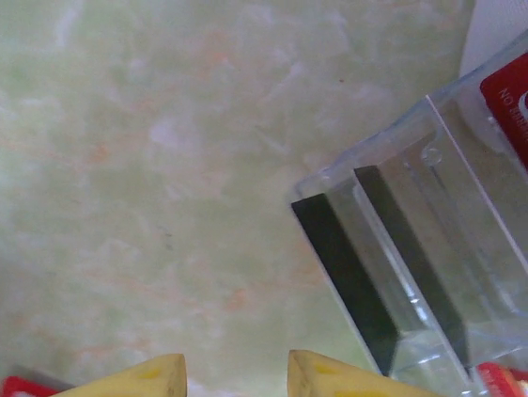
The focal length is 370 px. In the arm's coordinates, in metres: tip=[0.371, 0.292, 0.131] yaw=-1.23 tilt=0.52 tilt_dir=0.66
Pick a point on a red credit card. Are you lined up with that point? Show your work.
Red credit card: pixel (504, 89)
Where the gripper would land: (272, 302)
Error right in the picture ≈ 0.086 m
Error up in the picture ≈ 0.083 m
Picture right, in the arm's axes = (cos(yaw), sin(yaw)) = (cos(-1.23), sin(-1.23)) = (0.334, -0.942)
Picture up, in the arm's axes = (-sin(yaw), cos(yaw)) = (0.942, 0.334)
Move = error right × picture right + error up × picture up = 0.086 × (0.334, -0.942) + 0.083 × (0.942, 0.334) = (0.107, -0.053) m
Target = tip + move = (0.371, 0.292) + (0.107, -0.053) = (0.478, 0.239) m
Distance to move = √(0.107² + (-0.053)²) = 0.119 m
Lined up (within 0.02 m)? 0.119 ≥ 0.02, so no
